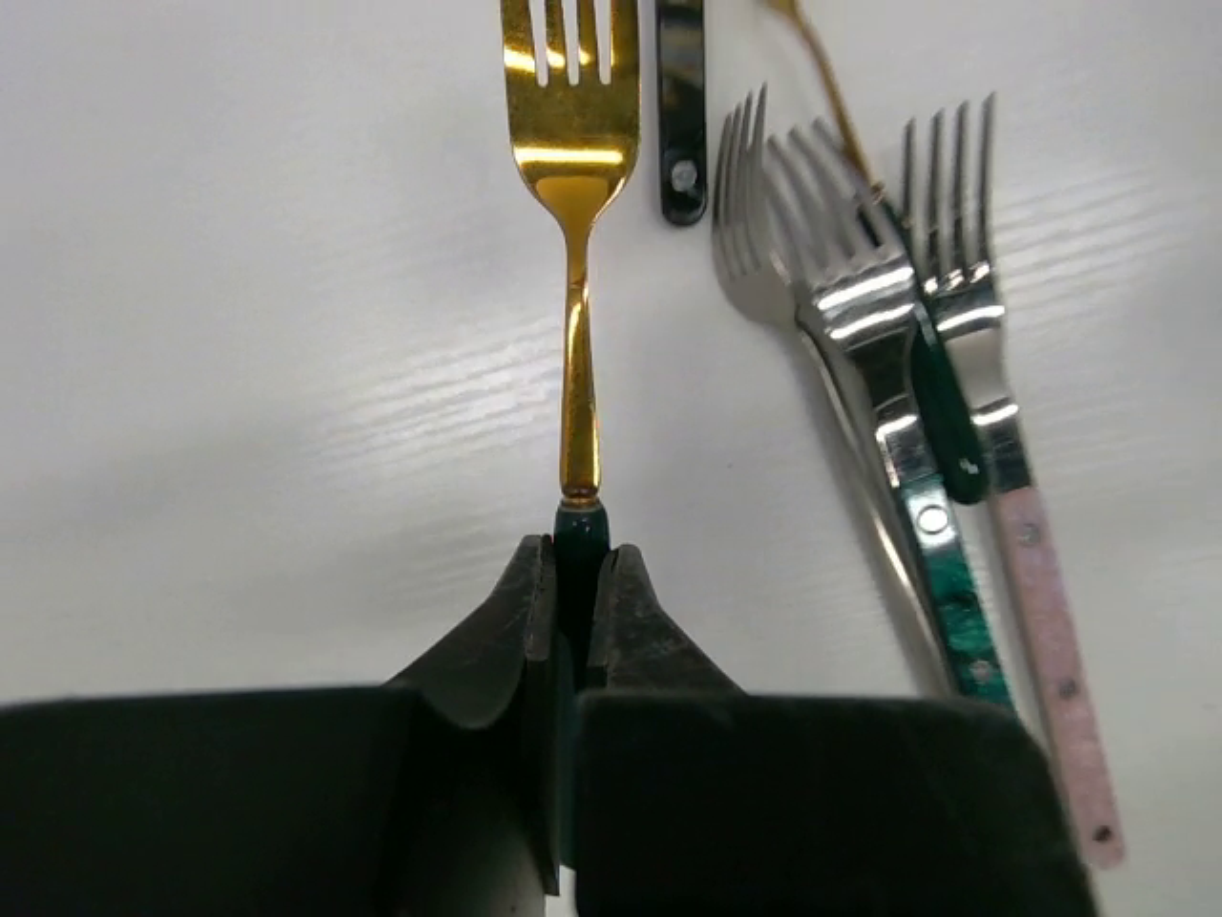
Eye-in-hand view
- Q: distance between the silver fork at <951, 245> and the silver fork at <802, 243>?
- I get 0.04 metres.
